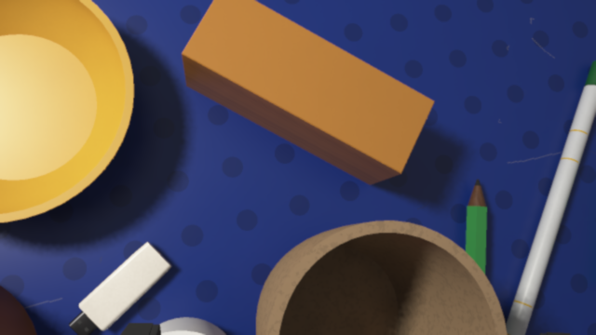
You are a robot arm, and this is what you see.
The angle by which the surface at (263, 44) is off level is 0°.
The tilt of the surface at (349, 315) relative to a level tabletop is 0°.
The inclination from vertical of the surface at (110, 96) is 43°.
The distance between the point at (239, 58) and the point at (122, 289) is 9.3 centimeters.
